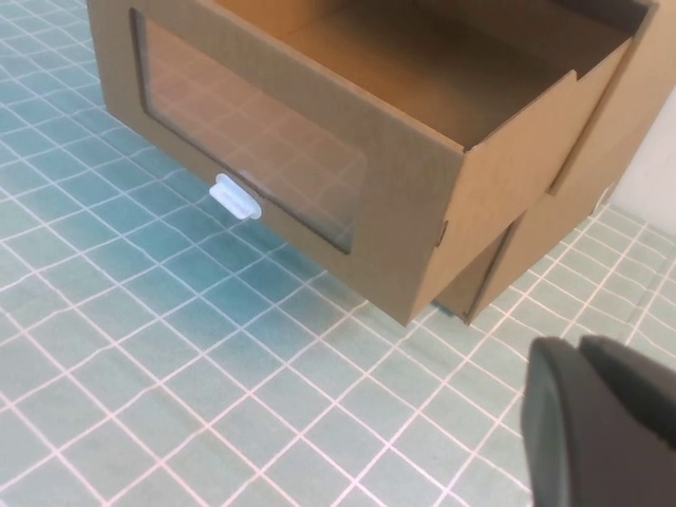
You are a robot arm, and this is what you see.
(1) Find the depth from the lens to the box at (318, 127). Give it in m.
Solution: 0.337 m.
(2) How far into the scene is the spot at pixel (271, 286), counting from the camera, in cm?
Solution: 54.4 cm.
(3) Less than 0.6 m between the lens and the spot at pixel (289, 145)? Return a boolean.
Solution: True
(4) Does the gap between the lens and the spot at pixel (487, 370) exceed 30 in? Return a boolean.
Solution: False
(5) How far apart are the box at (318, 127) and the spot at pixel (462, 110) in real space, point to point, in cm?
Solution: 25.0 cm.
